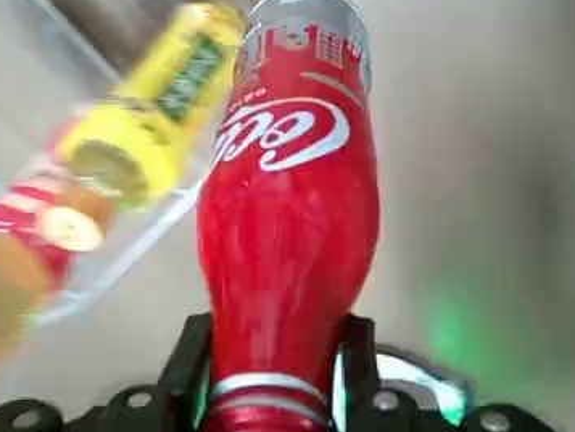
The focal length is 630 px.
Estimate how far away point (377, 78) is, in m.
0.474
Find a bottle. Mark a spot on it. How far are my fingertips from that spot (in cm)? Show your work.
Where the fingertips would meet: at (282, 347), depth ≈ 15.6 cm
Bottle: at (289, 207), depth ≈ 14.1 cm
Forward = object depth - fingertip depth = 14.1 - 15.6 = -1.5 cm
Right of the fingertips ≈ 0.2 cm
Down from the fingertips ≈ -3.7 cm
Straight-line distance = √(forward² + right² + down²) = √((-1.5)² + 0.2² + (-3.7)²) = 4.0 cm
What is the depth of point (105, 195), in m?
0.317
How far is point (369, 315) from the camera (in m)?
0.640
